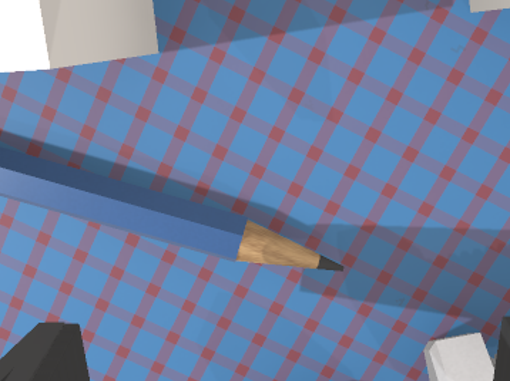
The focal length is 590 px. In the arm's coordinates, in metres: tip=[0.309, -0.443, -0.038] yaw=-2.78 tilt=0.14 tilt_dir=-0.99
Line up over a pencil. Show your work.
Pencil: pixel (57, 186)
Spot straight below the gripper: (293, 264)
Gap right in the image ≈ -0.046 m
Gap up in the image ≈ 0.020 m
Image right, in the arm's axes = (cos(yaw), sin(yaw)) = (cos(-2.78), sin(-2.78)) = (-0.935, -0.354)
Image up, in the arm's axes = (-sin(yaw), cos(yaw)) = (0.354, -0.935)
Move = gap right · image right + gap up · image up = -0.046 · (-0.935, -0.354) + 0.020 · (0.354, -0.935) = (0.050, -0.002) m
New position = tip + move = (0.309, -0.443) + (0.050, -0.002) = (0.359, -0.445) m
Distance to move = √(0.050² + (-0.002)²) = 0.050 m
Lined up already (within 0.02 m)? 0.050 ≥ 0.02, so no
